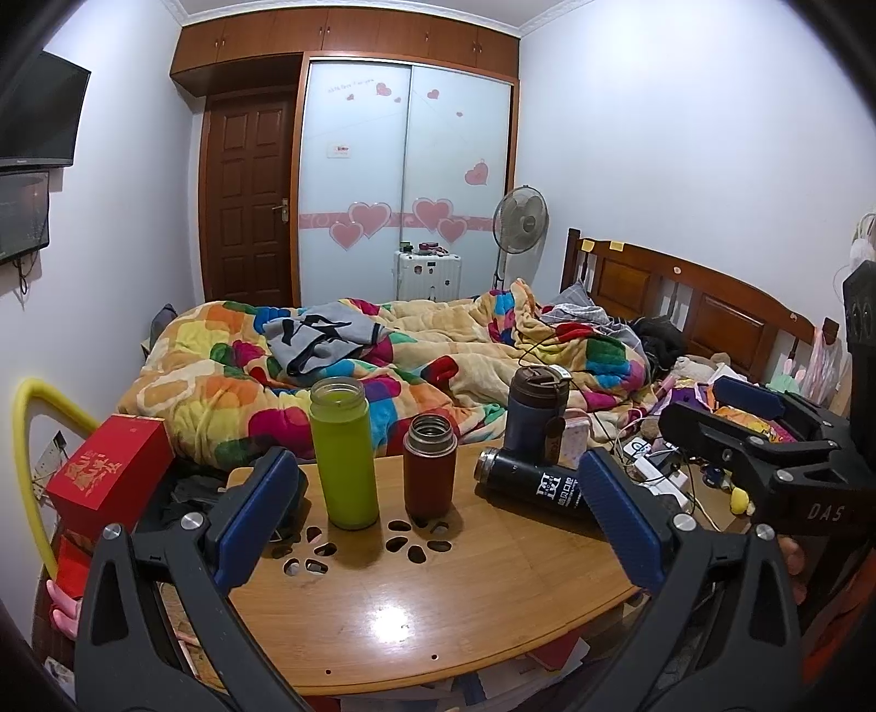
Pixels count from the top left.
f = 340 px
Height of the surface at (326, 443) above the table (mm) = 134
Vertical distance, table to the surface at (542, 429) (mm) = 93
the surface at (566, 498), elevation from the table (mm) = 45
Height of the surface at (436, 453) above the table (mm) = 107
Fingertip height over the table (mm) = 251
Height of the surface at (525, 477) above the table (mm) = 52
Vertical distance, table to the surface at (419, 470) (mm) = 84
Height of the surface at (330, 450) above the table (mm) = 126
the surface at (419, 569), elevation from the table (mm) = 0
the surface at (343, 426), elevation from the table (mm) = 154
